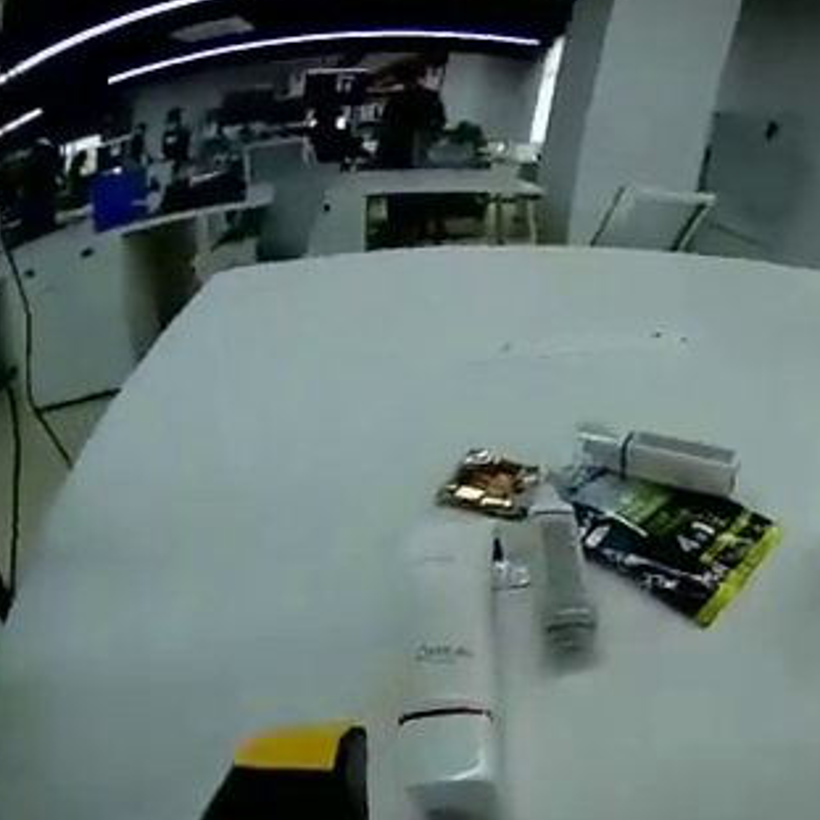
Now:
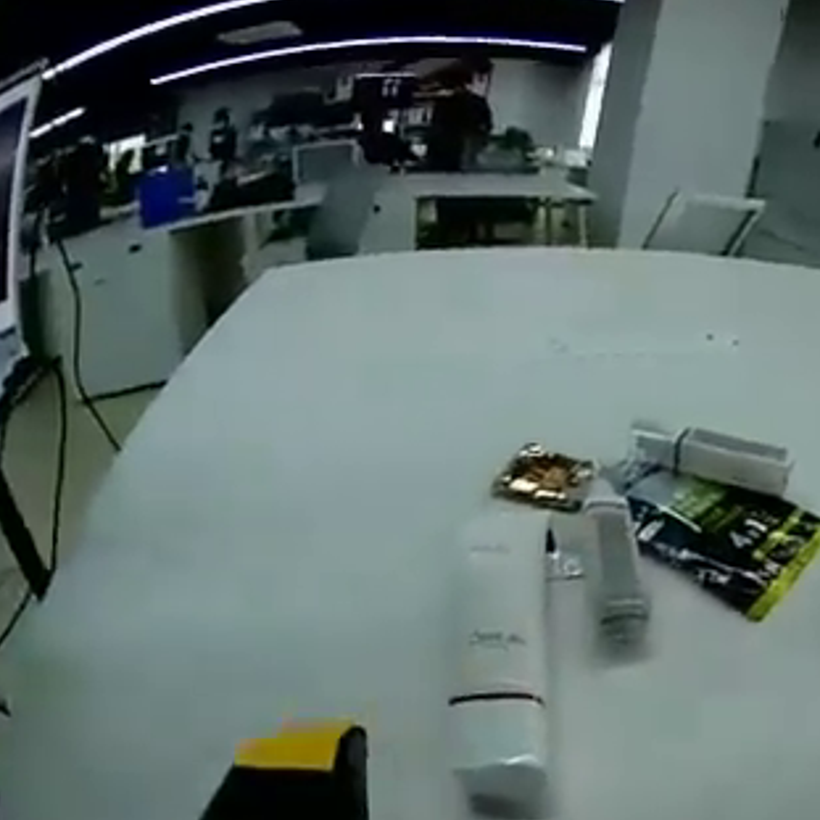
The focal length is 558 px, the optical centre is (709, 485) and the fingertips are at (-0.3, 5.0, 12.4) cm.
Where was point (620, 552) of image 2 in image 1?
[566, 560]
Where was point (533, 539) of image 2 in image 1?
[479, 548]
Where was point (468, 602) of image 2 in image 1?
[415, 615]
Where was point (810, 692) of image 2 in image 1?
[764, 694]
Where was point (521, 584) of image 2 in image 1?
[467, 595]
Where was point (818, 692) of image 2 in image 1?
[772, 694]
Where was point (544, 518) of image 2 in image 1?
[490, 526]
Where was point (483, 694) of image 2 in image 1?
[430, 711]
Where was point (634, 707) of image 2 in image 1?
[586, 715]
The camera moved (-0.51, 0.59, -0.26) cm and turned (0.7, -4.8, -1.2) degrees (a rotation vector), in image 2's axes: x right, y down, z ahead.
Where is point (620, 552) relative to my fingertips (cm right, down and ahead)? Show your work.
Same point in image 1: (566, 560)
Lens distortion: too large to triangulate
Estimated depth ≈ 29.8 cm
Right of the camera = (x - centre x) · depth / focal length = (620 - 709) · 29.8 / 558 = -4.8 cm
Down from the camera = (y - centre y) · depth / focal length = (552 - 485) · 29.8 / 558 = 3.6 cm
Offset = (right, down, depth) - fingertips = (-4.8, 3.6, 29.8) - (-0.3, 5.0, 12.4) = (-4.5, -1.4, 17.4) cm
Between the fingers? no
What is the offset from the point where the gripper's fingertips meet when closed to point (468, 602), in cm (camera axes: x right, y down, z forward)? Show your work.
Same point in image 1: (415, 615)
Lens distortion: too large to triangulate
Estimated depth ≈ 25.3 cm
Right of the camera ≈ -11.9 cm
Down from the camera ≈ 5.8 cm
Offset = (right, down, depth) - fingertips = (-11.9, 5.8, 25.3) - (-0.3, 5.0, 12.4) = (-11.6, 0.8, 12.9) cm
Between the fingers? no
